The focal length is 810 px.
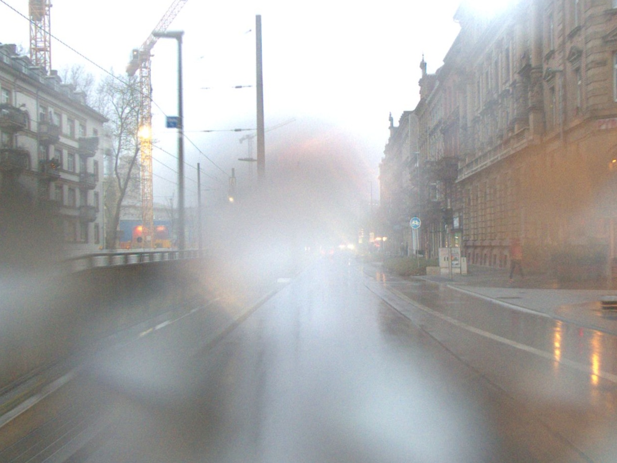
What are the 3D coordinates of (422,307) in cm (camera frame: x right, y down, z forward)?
(646, 408, 4570)

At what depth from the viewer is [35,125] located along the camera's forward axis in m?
69.6

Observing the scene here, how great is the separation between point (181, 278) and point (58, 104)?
66.7 m

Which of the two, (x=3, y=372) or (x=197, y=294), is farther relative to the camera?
(x=197, y=294)

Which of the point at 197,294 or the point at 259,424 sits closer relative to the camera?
the point at 259,424

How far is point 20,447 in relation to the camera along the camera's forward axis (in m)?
5.72

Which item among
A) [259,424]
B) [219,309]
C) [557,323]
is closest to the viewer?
[259,424]

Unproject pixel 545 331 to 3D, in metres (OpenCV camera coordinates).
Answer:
(5.54, 2.22, 18.63)

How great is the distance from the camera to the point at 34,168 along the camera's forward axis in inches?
2725

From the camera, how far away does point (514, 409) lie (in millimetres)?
7520

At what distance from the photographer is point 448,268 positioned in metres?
44.9

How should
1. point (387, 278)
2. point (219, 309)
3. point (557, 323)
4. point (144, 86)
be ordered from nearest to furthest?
point (144, 86) → point (219, 309) → point (557, 323) → point (387, 278)

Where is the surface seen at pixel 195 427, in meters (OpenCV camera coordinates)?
(-0.93, 1.55, 6.77)

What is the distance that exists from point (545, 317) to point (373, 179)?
28.1 metres

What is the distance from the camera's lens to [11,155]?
6260cm

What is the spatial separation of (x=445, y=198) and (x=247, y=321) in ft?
101

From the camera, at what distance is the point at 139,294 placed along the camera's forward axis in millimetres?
10184

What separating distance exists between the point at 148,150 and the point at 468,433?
30.5 ft

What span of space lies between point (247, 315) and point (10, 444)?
11150 mm

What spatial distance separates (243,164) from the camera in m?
32.9

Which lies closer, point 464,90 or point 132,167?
point 132,167

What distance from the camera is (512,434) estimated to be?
21.9 feet

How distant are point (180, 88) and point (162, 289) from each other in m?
4.31
